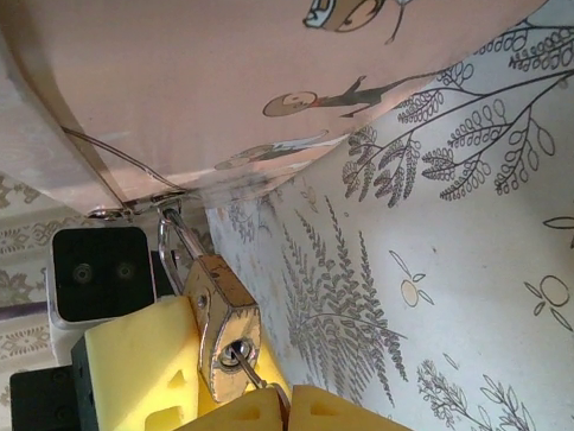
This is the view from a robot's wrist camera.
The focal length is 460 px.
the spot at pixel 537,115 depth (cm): 8
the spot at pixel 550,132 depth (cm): 7
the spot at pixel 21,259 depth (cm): 63
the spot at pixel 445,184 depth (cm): 10
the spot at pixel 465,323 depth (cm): 11
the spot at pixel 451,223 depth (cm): 11
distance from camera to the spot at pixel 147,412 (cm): 12
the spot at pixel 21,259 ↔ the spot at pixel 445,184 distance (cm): 67
